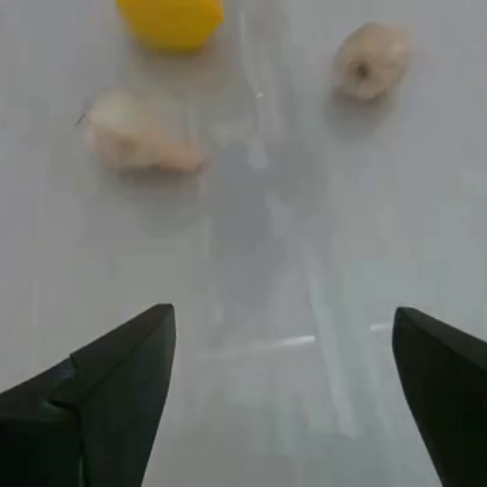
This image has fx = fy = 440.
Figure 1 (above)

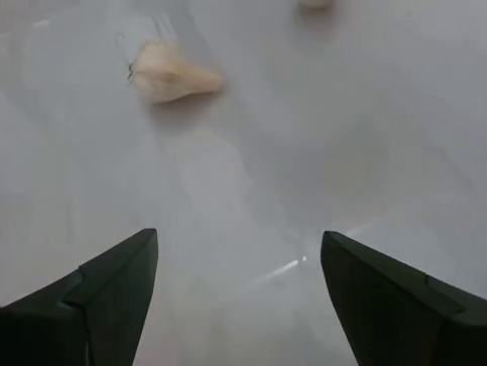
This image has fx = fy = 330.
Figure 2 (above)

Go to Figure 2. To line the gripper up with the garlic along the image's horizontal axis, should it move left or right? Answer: left
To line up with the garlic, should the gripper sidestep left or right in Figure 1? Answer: right
